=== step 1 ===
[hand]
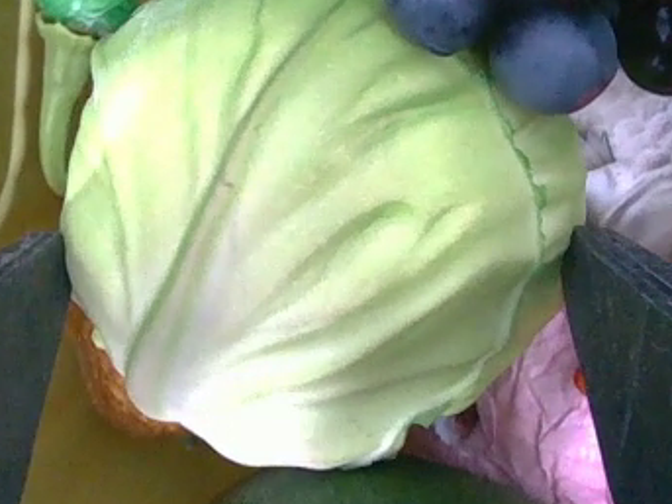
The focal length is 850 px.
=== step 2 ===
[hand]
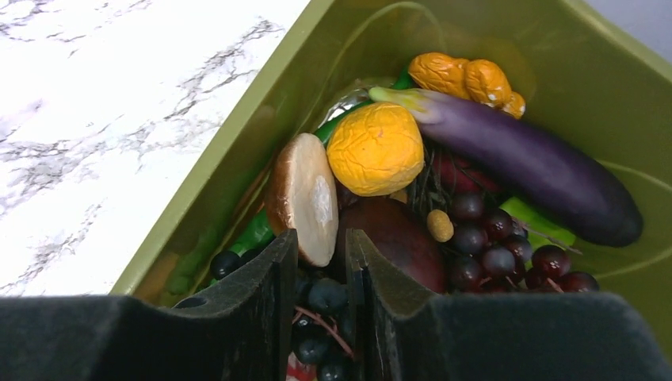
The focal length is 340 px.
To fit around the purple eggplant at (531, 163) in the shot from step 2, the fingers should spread 0.04 m.
